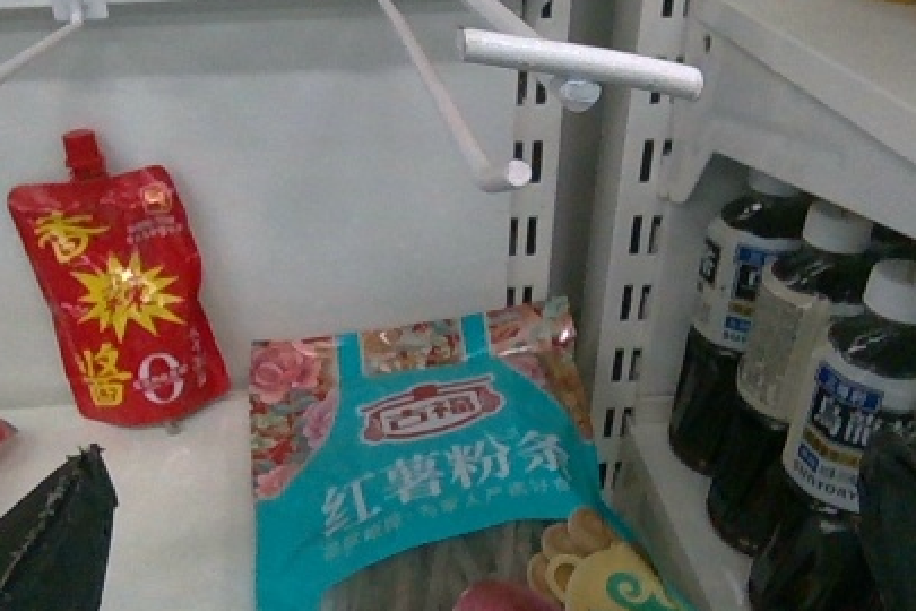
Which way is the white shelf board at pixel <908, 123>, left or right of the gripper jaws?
For the white shelf board at pixel <908, 123>, it's right.
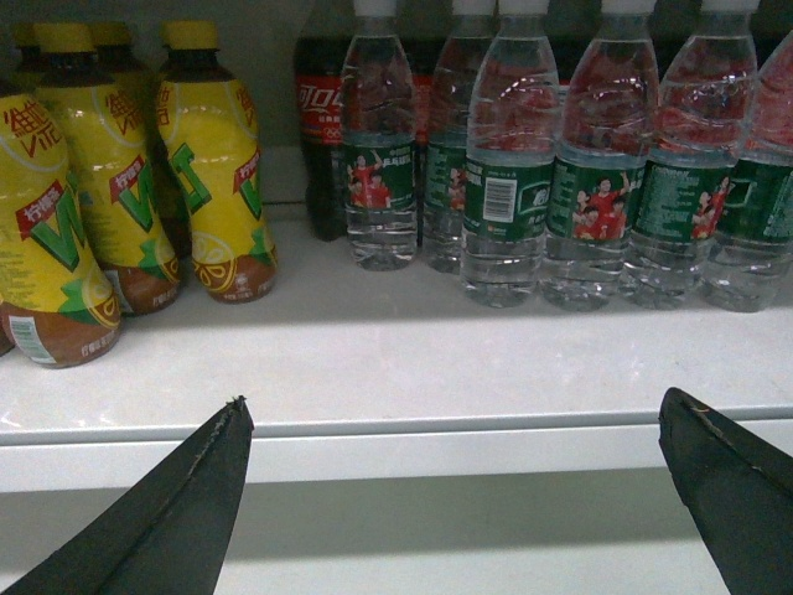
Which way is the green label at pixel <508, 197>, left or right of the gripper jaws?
For the green label at pixel <508, 197>, it's right.
